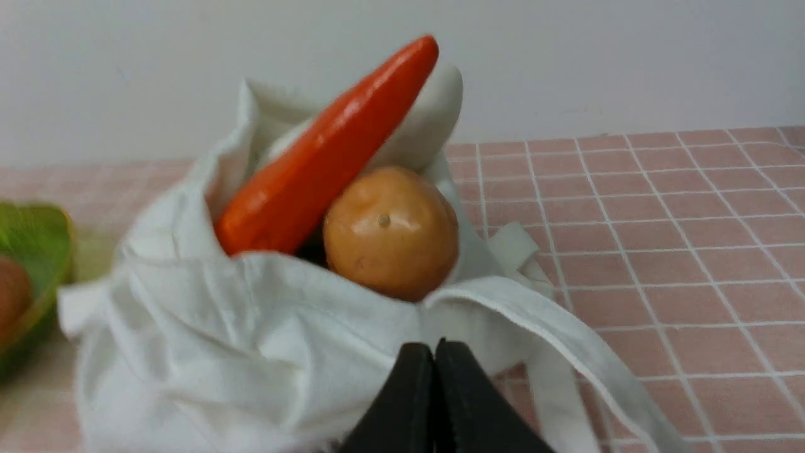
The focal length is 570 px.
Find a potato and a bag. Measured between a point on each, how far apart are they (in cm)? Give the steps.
Potato: at (390, 230), depth ≈ 24.6 cm
Bag: at (220, 340), depth ≈ 24.1 cm
Difference across the image ≈ 8.5 cm
Depth difference = 24.6 - 24.1 = 0.5 cm
Straight-line distance = sqrt(difference across the image^2 + depth difference^2) = sqrt(8.5^2 + 0.5^2) = 8.5 cm
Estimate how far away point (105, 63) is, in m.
0.563
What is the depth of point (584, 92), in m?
0.565
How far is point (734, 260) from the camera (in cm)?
41.8
